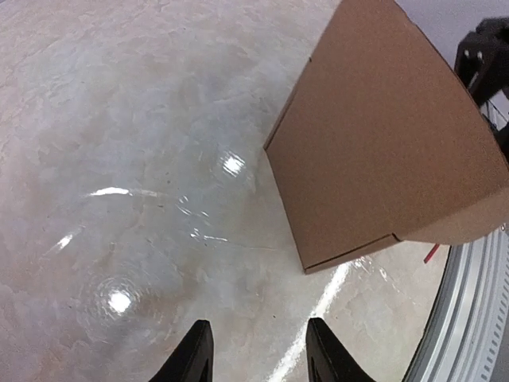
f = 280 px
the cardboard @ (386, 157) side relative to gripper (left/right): right
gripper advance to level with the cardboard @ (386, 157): 4.2 centimetres
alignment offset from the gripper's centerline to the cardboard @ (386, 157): 5.4 centimetres to the right, 5.2 centimetres up
